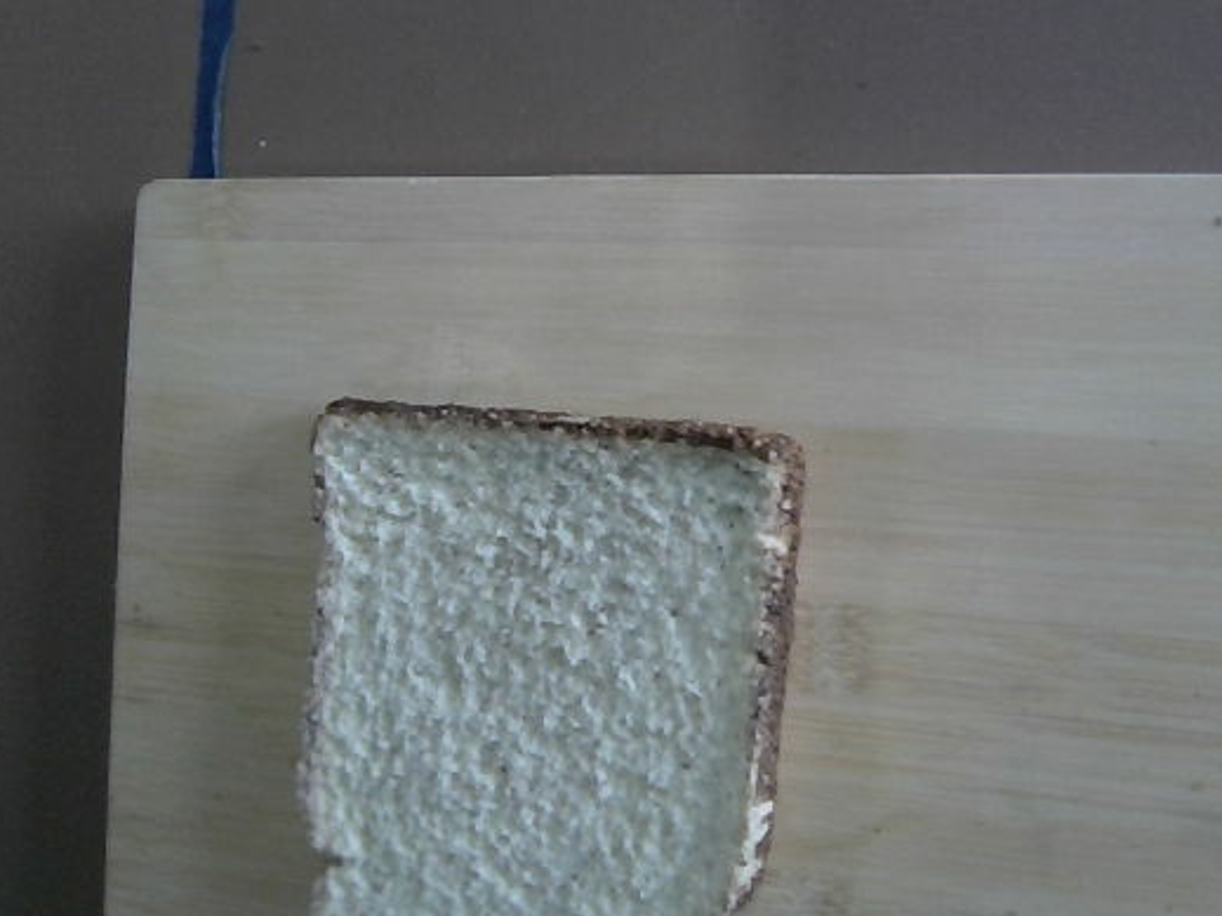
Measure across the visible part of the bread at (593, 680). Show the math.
True span ~ 10.2 cm
Edge pixels: (315, 670), (783, 687)
Span in the image = sqrt((783 - 315)**2 + (687 - 670)**2) = 468 px
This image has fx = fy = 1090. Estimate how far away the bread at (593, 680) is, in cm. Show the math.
Distance = focal length * true span / span in the image = 1090 * 10.2 / 468 = 23.8 cm
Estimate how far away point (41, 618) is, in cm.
28.9
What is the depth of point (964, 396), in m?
0.229
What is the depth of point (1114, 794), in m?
0.215
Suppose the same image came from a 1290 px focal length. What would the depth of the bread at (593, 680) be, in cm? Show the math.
Distance = focal length * true span / span in the image = 1290 * 10.2 / 468 = 28.1 cm
